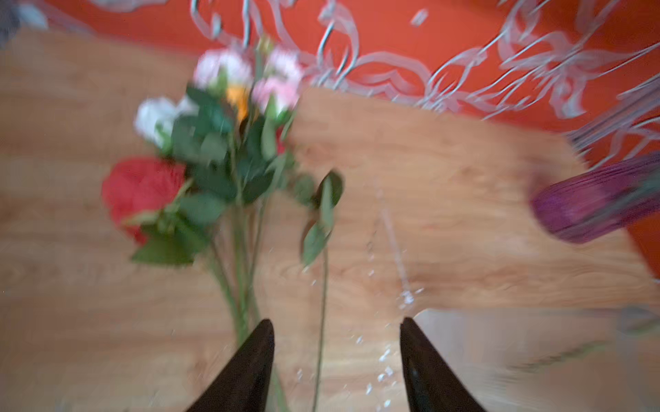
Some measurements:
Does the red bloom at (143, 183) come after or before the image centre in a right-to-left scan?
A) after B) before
A)
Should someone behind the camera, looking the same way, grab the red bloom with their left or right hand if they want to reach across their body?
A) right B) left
A)
